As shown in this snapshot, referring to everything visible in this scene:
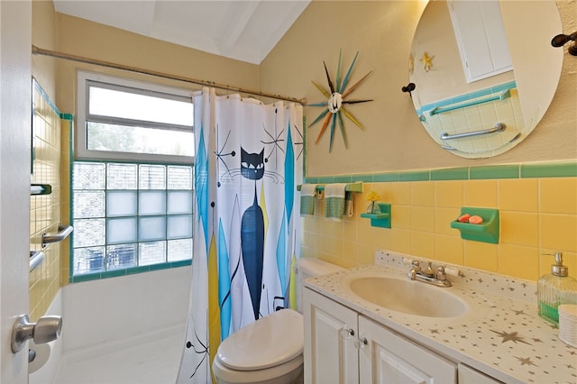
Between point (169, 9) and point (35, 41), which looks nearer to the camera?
point (35, 41)

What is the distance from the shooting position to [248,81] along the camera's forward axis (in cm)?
263

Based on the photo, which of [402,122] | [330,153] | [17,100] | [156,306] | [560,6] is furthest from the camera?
[156,306]

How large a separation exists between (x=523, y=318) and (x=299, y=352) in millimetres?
903

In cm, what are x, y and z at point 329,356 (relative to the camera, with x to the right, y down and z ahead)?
(15, 62, 99)

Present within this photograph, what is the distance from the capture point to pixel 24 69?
0.56 metres

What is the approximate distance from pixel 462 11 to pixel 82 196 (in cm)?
254

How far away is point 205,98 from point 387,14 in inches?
43.4

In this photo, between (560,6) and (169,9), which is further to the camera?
(169,9)

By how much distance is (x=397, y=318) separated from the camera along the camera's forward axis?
2.58ft

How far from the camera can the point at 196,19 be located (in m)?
2.13

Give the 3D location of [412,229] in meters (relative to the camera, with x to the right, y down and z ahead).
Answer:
(0.58, 0.18, 1.24)

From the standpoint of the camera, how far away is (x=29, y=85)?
59 cm

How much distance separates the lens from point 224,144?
5.41 ft

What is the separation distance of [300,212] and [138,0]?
1833 mm

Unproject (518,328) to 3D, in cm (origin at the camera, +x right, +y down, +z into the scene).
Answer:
(63, 37, 72)

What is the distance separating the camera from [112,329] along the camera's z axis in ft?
6.64

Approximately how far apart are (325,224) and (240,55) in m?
1.85

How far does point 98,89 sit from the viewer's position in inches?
80.8

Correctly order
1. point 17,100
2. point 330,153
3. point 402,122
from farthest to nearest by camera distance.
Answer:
point 330,153, point 402,122, point 17,100

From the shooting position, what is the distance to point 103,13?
1927 millimetres

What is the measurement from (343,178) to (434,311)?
86 centimetres

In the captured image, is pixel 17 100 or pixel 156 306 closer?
pixel 17 100
